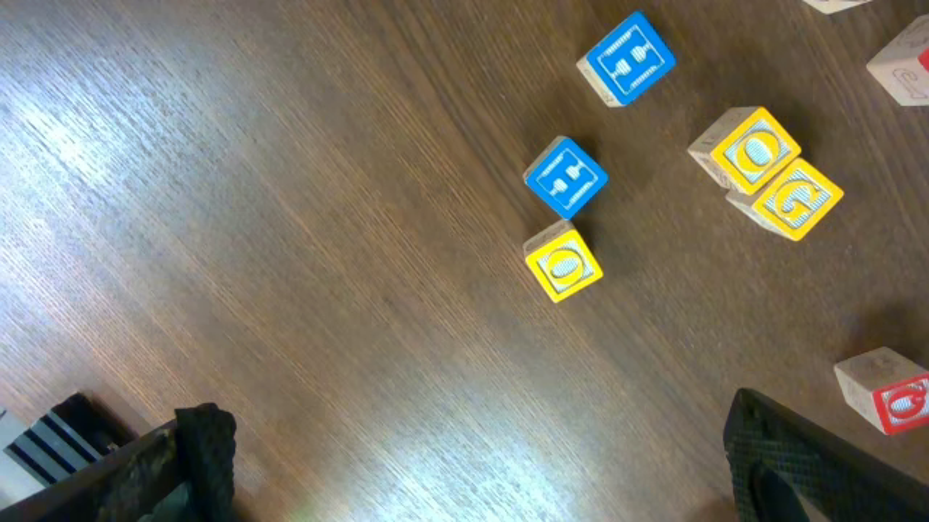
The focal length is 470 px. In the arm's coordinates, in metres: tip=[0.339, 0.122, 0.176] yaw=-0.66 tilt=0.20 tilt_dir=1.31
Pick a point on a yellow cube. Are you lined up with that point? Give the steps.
Yellow cube: pixel (559, 258)
Spot straight below the gripper: (490, 234)
Error right in the image ≈ 0.038 m
Error up in the image ≈ -0.006 m
Image right, in the arm's axes = (cos(yaw), sin(yaw)) = (cos(-0.66), sin(-0.66)) = (0.790, -0.613)
Image up, in the arm's axes = (-sin(yaw), cos(yaw)) = (0.613, 0.790)
Move = error right × image right + error up × image up = 0.038 × (0.790, -0.613) + (-0.006) × (0.613, 0.790) = (0.026, -0.028) m
New position = tip + move = (0.339, 0.122) + (0.026, -0.028) = (0.365, 0.094) m
Length of the move = √(0.026² + (-0.028)²) = 0.038 m
Lined up (within 0.02 m)? 0.038 ≥ 0.02, so no
